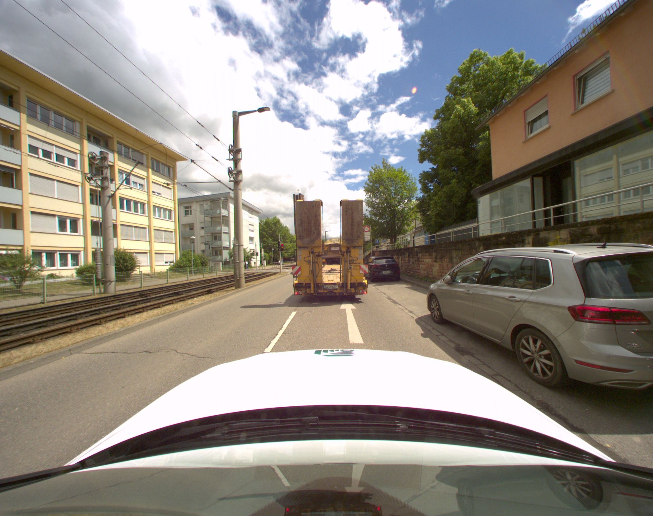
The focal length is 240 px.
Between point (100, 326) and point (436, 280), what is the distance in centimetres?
838

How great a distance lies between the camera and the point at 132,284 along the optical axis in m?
18.1

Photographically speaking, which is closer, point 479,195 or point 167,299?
point 167,299

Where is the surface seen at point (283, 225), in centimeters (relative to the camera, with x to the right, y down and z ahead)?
(-1293, -842, 6625)

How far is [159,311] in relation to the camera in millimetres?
7643

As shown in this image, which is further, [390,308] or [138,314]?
[138,314]

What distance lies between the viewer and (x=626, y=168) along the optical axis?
743 cm

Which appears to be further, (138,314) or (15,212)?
(15,212)

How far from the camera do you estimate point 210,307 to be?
25.7ft

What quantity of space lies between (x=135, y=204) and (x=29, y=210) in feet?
33.7

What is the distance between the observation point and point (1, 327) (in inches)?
275

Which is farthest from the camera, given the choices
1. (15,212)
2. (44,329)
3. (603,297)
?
(15,212)

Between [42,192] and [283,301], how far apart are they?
864 inches

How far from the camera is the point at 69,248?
19038 millimetres

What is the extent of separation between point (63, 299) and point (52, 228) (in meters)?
11.3

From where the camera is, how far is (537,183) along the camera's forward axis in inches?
385

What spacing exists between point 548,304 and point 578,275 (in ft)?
1.31

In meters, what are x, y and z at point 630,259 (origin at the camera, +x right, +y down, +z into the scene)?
(2.91, 0.03, 2.38)

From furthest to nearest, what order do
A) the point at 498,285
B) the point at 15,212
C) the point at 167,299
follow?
the point at 15,212, the point at 167,299, the point at 498,285

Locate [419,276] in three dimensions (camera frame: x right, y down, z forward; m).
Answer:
(5.02, 1.12, 13.90)

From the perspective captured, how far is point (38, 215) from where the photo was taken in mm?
17331

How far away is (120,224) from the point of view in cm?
2333

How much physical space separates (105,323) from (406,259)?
1483cm
